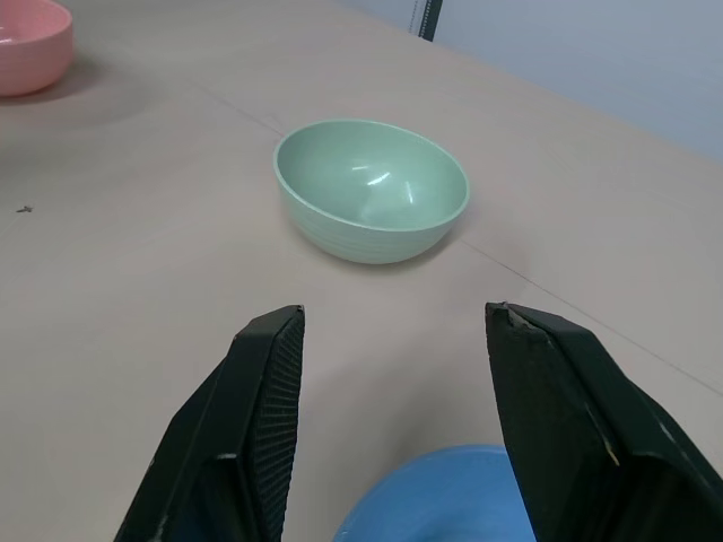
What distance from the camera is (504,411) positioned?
0.089 meters

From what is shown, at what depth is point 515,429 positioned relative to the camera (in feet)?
0.269

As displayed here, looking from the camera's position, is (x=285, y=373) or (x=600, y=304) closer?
(x=285, y=373)

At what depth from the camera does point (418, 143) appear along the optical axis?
341mm

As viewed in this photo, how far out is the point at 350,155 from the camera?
345 mm

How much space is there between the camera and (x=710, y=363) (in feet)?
0.999

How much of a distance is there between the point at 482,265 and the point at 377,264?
80mm

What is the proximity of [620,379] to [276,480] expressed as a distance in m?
0.054

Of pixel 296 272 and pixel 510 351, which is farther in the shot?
pixel 296 272

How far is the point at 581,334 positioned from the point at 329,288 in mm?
220

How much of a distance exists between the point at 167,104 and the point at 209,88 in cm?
5.1

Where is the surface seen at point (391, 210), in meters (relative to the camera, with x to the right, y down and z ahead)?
(0.027, -0.045, 0.335)

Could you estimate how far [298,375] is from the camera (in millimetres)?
91

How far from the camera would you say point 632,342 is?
304 mm

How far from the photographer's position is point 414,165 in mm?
348

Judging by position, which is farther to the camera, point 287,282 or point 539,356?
point 287,282

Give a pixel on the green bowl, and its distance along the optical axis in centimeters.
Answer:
(371, 188), 34.4 centimeters

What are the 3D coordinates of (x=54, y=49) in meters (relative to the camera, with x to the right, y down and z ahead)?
(-0.254, -0.187, 0.372)
